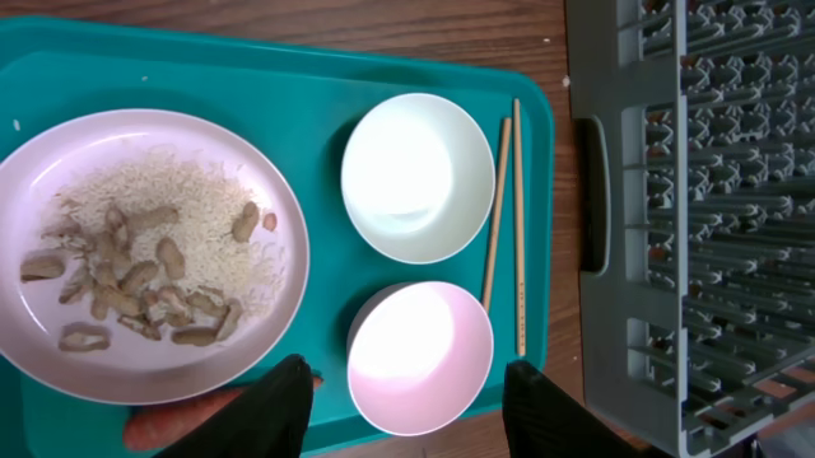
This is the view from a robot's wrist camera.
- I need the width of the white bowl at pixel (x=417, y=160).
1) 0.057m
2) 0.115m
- 2) 0.115m
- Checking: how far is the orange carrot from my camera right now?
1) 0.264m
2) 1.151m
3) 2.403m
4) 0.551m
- 1) 0.264m
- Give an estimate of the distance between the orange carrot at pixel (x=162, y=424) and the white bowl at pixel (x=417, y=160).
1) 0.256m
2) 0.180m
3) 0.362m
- 1) 0.256m
